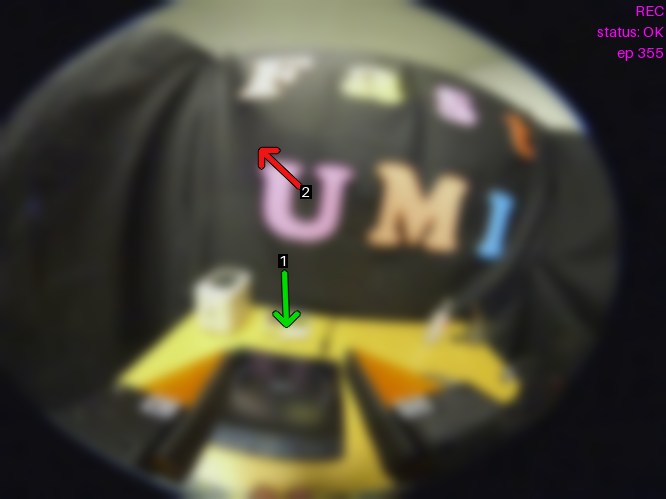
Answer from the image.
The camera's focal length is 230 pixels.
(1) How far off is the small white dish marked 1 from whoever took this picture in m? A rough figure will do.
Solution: 0.68
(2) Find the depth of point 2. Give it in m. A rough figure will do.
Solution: 0.66
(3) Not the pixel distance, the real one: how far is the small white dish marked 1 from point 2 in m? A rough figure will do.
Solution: 0.67
